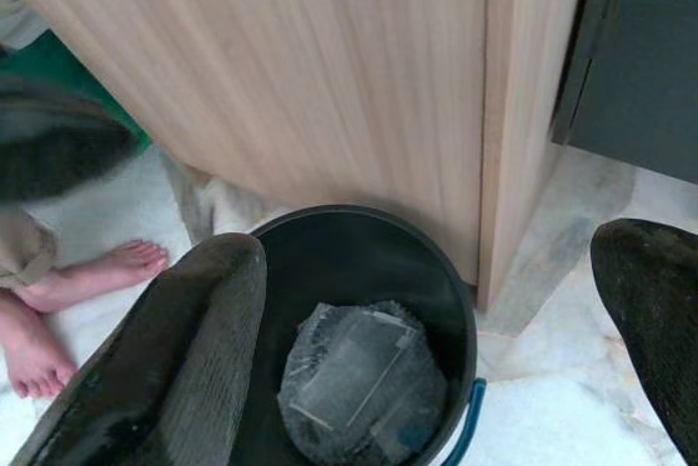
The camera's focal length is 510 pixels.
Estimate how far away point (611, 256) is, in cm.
9.4
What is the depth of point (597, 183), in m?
0.755
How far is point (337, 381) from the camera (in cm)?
61.5
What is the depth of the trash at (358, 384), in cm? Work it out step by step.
Real size ≈ 19.0 cm
Edges: (283, 417), (431, 353)
Size in pixels = √((431 − 283)² + (417 − 353)²) = 161 px
Distance from the camera = focal length × real size / size in pixels = 510 × 19.0 / 161 = 60.2 cm
